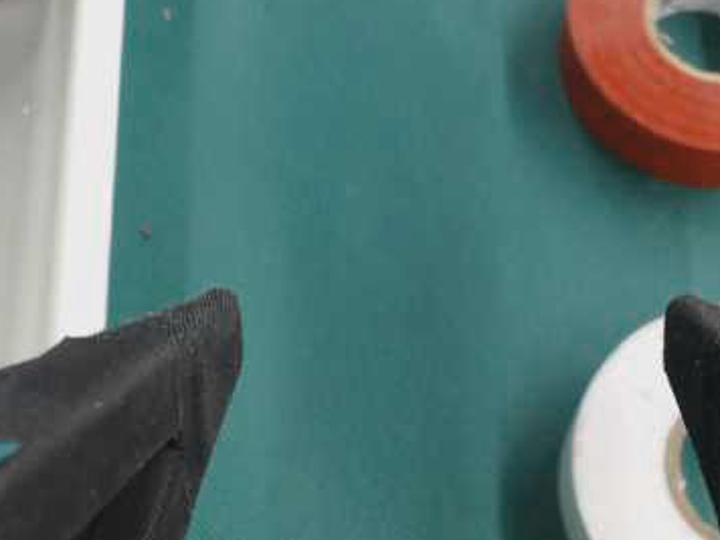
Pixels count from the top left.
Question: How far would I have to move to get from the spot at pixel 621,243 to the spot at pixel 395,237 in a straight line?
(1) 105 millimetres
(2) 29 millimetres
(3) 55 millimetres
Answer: 3

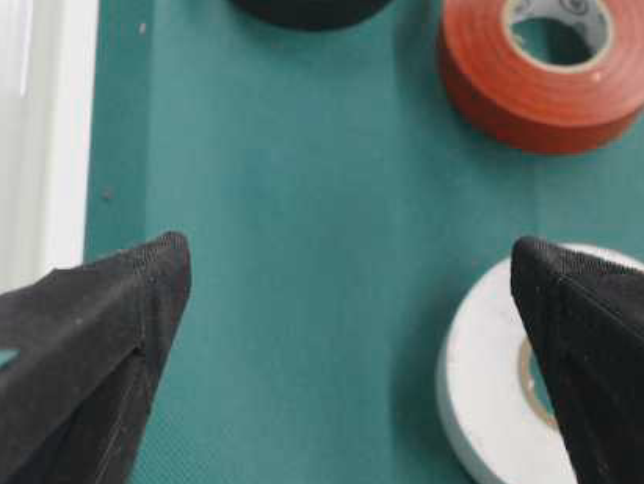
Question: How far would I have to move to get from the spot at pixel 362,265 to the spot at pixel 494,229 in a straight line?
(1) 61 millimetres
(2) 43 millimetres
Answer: 2

